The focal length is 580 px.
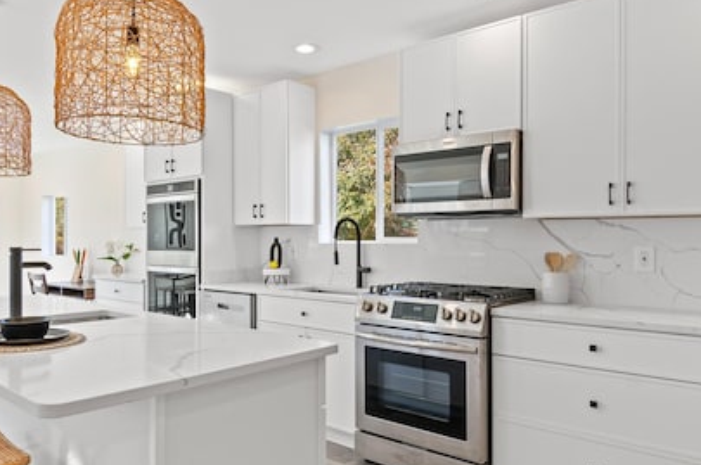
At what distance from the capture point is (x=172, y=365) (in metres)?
1.54

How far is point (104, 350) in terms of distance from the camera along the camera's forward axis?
1.76 meters

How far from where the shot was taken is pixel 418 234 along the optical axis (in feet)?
12.7

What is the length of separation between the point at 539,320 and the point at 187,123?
179 cm

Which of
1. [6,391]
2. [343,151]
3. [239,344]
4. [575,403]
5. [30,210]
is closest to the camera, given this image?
[6,391]

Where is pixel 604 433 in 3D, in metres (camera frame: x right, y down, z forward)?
(1.08, 0.86, 2.51)

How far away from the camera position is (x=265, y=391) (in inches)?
66.4

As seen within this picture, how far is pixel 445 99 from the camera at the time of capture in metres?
3.31

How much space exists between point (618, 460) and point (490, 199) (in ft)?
4.39

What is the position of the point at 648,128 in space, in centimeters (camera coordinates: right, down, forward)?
(132, -46, 268)

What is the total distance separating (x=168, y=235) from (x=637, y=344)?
3.35m

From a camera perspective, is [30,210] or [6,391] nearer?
[6,391]

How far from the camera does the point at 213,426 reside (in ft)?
5.06

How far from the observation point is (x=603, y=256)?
3.10m

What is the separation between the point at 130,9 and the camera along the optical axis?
5.66 ft

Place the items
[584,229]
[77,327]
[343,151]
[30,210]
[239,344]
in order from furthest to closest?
[30,210] > [343,151] > [584,229] > [77,327] > [239,344]

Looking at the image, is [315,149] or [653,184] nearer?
[653,184]

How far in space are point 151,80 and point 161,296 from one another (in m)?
3.05

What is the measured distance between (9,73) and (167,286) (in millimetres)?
1954

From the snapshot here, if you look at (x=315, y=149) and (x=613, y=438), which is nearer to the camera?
(x=613, y=438)

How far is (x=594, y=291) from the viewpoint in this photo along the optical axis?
3112 mm

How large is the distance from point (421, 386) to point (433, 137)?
1390 millimetres

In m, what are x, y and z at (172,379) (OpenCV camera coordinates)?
(-0.44, 0.36, 1.39)
